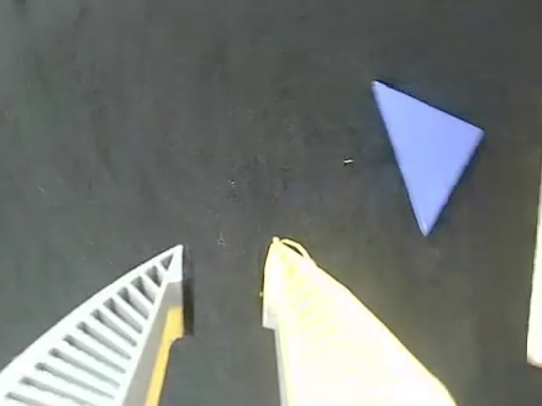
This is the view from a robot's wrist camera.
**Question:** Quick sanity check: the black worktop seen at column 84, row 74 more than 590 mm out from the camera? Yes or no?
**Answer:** no

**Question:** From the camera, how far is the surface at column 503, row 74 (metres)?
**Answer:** about 0.241 m

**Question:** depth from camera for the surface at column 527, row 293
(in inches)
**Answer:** about 9.5 in

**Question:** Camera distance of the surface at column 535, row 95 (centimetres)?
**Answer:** about 23.9 cm

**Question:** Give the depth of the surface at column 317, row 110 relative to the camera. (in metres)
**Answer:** about 0.249 m

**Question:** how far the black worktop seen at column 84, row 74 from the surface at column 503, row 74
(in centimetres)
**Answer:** about 18.6 cm

